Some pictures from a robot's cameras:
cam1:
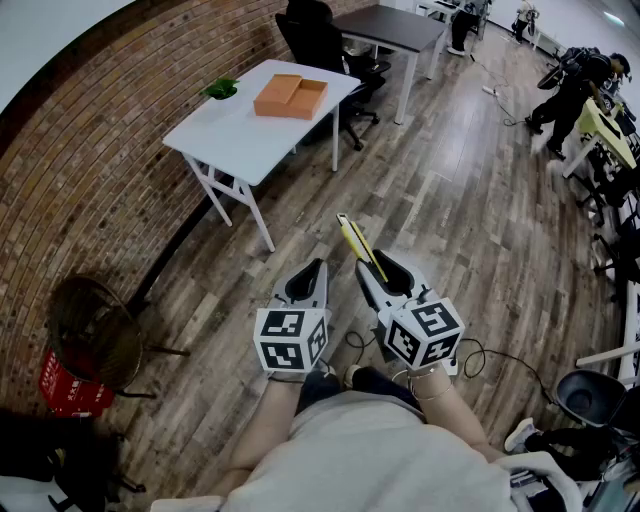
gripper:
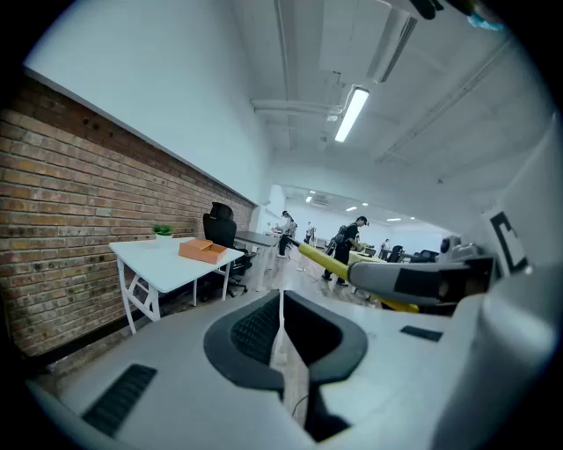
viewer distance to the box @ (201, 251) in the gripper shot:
0.7 m
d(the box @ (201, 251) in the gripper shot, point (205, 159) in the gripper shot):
1.0 m
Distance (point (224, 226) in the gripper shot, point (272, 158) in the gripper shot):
2.9 m
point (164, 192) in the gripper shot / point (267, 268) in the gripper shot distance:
2.6 m
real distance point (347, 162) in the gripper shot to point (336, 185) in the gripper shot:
0.8 m
